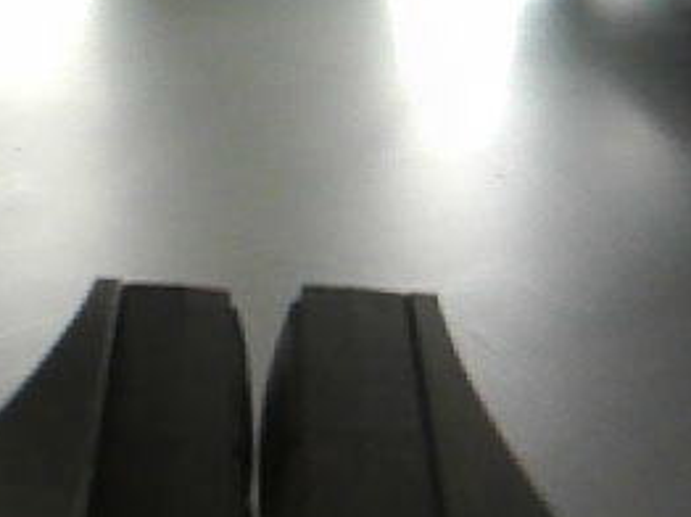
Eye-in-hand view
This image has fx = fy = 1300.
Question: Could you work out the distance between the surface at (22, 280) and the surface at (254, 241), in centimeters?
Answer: The distance is about 37.4 cm.

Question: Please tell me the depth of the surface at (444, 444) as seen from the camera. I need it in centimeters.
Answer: I'd say 10.0 cm.

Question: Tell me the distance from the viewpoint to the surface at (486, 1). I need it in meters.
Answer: Depth: 3.078 m.

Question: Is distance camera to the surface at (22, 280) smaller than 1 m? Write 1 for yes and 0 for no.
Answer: 0

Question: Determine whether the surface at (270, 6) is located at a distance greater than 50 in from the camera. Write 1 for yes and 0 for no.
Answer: 1

